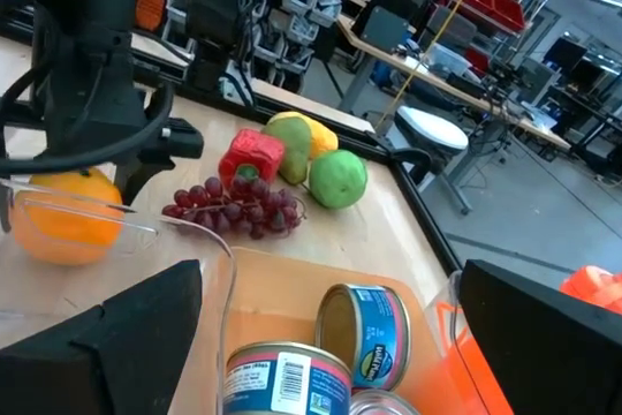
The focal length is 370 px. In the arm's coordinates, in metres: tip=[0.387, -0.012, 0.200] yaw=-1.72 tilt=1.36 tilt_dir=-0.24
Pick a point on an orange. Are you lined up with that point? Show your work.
Orange: pixel (62, 225)
Where the gripper would land if lowered vertically: below the image
Gap right in the image ≈ -0.124 m
Gap up in the image ≈ 0.120 m
Image right, in the arm's axes = (cos(yaw), sin(yaw)) = (cos(-1.72), sin(-1.72)) = (-0.149, -0.989)
Image up, in the arm's axes = (-sin(yaw), cos(yaw)) = (0.989, -0.149)
Move = gap right × image right + gap up × image up = -0.124 × (-0.149, -0.989) + 0.120 × (0.989, -0.149) = (0.137, 0.105) m
New position = tip + move = (0.387, -0.012) + (0.137, 0.105) = (0.524, 0.093) m
Distance to move = √(0.137² + 0.105²) = 0.173 m
Lined up (within 0.02 m)? 0.173 ≥ 0.02, so no
